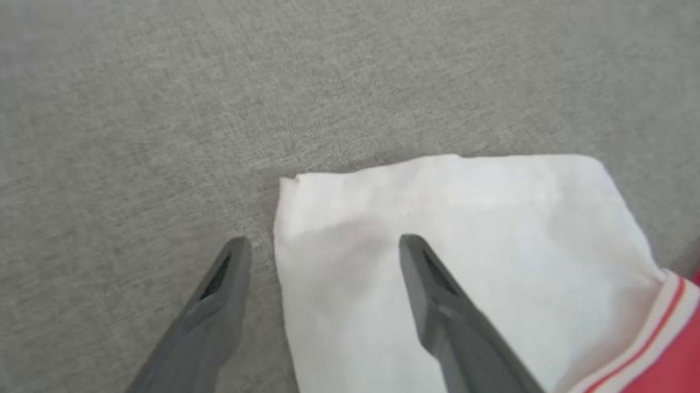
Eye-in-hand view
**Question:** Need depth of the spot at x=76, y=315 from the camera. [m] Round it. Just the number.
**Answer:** 0.12

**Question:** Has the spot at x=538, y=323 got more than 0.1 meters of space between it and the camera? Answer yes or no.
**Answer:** yes

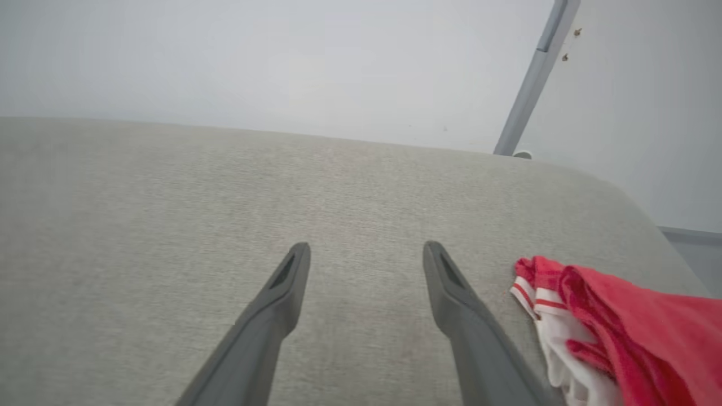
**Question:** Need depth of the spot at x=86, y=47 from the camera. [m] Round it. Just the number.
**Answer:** 0.47

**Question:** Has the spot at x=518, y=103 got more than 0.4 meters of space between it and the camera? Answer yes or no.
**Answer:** yes

